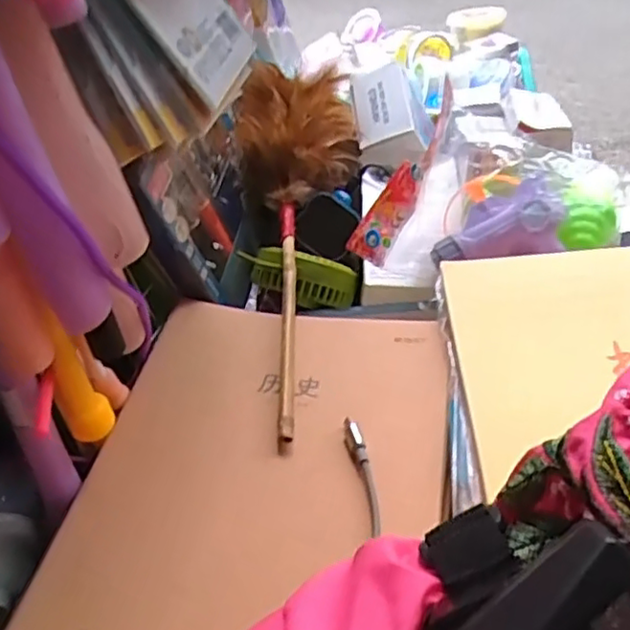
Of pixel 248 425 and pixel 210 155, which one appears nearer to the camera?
pixel 248 425

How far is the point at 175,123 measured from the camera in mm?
320

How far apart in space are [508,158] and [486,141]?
3.0cm

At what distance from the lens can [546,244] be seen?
451 mm

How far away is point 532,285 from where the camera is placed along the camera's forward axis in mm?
405

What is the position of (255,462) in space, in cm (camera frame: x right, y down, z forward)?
(-3.3, 8.1, 35.5)

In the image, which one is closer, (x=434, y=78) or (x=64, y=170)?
(x=64, y=170)

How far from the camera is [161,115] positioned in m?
0.315

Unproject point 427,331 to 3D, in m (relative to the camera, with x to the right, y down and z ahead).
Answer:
(0.070, 0.010, 0.405)

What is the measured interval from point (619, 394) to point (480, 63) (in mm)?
794

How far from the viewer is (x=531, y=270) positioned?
0.415 meters

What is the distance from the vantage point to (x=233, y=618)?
11.65 inches

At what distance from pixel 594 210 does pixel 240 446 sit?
0.294 meters

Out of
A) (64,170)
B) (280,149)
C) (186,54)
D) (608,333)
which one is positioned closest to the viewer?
(64,170)

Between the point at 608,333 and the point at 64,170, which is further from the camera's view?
the point at 608,333

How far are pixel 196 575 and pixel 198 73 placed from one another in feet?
0.806

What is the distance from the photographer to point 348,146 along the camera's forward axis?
55.8cm

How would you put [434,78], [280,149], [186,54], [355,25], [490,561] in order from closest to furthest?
[490,561] → [186,54] → [280,149] → [434,78] → [355,25]

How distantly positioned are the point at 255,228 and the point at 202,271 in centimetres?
9.0

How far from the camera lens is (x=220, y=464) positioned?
1.159ft

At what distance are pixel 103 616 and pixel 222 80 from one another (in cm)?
26.9

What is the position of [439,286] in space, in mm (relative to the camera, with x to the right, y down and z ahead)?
(82, -19, 426)

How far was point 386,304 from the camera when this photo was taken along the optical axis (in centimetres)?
49.1
